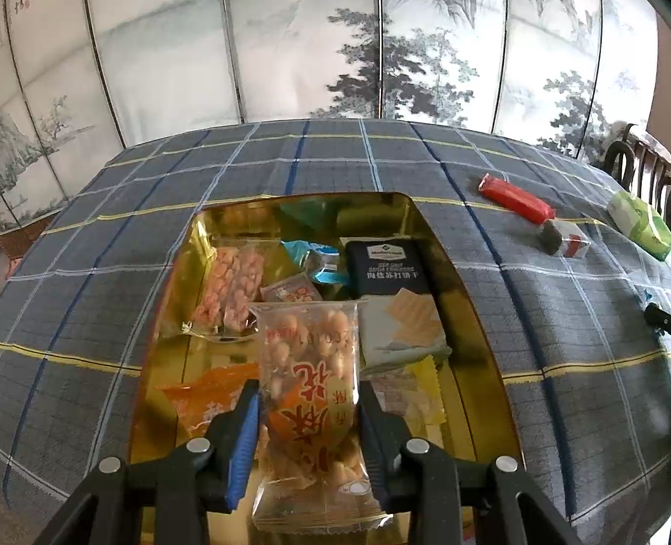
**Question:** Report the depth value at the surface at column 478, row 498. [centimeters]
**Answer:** Close to 5.8 cm.

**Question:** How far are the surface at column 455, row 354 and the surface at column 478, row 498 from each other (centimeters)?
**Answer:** approx 13.0 cm

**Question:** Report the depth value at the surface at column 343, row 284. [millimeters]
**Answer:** The depth is 223 mm.

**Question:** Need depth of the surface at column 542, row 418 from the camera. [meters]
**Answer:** 0.156 m or so.

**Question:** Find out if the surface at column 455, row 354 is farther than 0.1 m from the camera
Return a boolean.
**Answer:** True

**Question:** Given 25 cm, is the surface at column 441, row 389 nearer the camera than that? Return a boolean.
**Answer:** True

